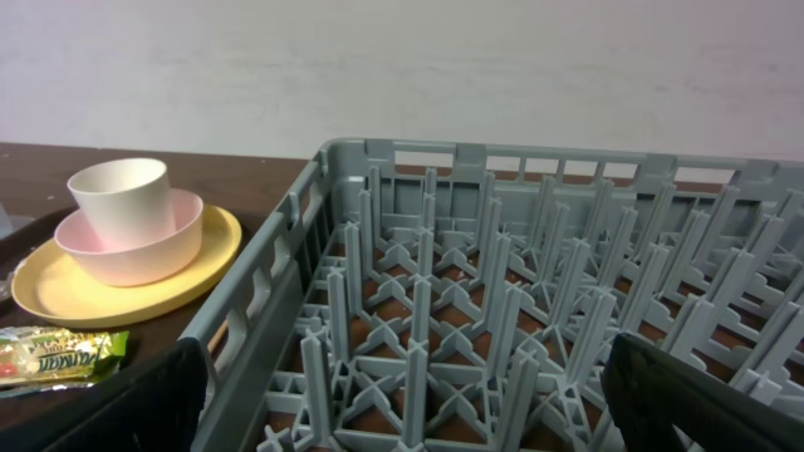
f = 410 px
Measuring in pixels up from the bottom edge of the photo, is the white cup at a greater height than the green-and-yellow wrapper?
Answer:
yes
Is the white cup closer to the image's right edge than to its left edge?
Answer:
no
